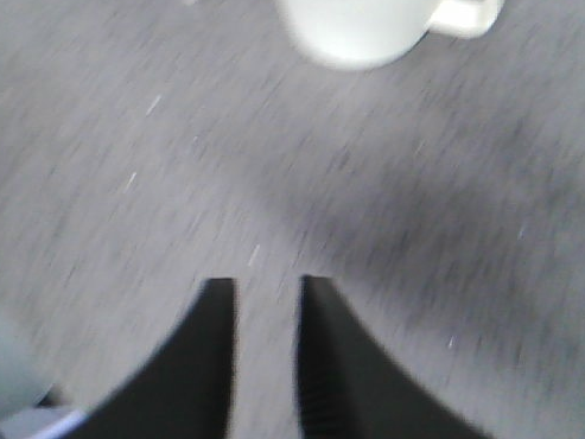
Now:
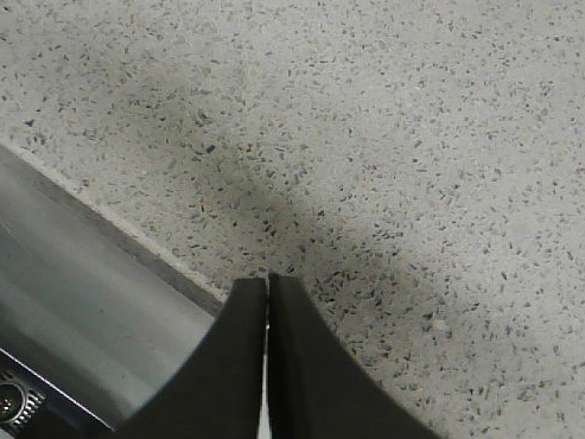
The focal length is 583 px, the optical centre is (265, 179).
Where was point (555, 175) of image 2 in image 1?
out of view
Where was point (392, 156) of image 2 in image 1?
out of view
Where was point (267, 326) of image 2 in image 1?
on the gripper
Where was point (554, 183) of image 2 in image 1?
out of view
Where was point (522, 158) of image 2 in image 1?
out of view
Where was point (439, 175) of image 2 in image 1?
out of view
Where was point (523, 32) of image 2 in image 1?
out of view
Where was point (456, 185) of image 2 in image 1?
out of view
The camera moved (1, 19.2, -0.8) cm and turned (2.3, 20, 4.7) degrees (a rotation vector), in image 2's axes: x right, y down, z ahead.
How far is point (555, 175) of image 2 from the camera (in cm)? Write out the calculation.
Same point in image 1: out of view, so can't triangulate
Depth ~ 23.3 cm
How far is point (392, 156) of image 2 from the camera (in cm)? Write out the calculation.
Same point in image 1: out of view, so can't triangulate
Depth ~ 22.7 cm
